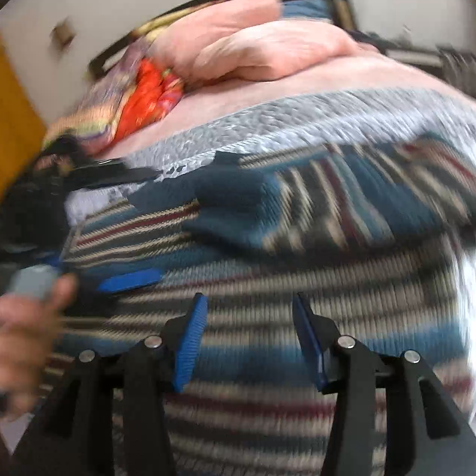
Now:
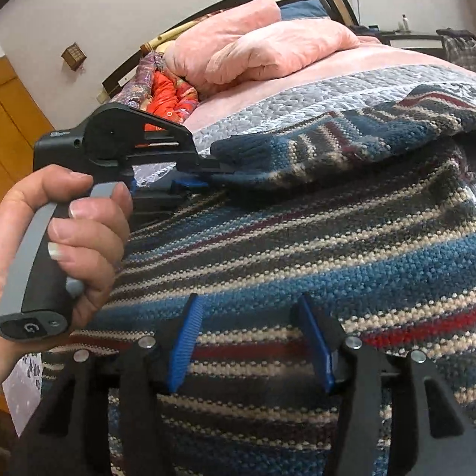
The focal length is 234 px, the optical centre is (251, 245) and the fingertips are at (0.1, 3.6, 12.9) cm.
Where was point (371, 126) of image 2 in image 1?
[373, 181]
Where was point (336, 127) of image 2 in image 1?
[334, 175]
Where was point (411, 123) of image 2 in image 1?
[419, 204]
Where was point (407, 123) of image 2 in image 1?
[415, 200]
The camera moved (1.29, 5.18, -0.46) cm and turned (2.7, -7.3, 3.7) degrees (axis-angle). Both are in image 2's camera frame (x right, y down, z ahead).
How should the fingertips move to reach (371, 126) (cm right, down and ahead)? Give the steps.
Same point in image 1: (373, 181)
Lens distortion: too large to triangulate
Estimated depth ≈ 17.0 cm
Right of the camera ≈ 10.8 cm
Down from the camera ≈ -10.8 cm
From the fingertips = (right, down, depth) - fingertips = (10.8, -10.8, 17.0) - (0.1, 3.6, 12.9) = (10.7, -14.4, 4.1) cm
Is that point where the fingertips would close? no
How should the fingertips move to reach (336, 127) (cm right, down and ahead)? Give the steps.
Same point in image 1: (334, 175)
Lens distortion: too large to triangulate
Estimated depth ≈ 19.7 cm
Right of the camera ≈ 8.4 cm
Down from the camera ≈ -11.5 cm
From the fingertips = (right, down, depth) - fingertips = (8.4, -11.5, 19.7) - (0.1, 3.6, 12.9) = (8.3, -15.1, 6.8) cm
Is that point where the fingertips would close? no
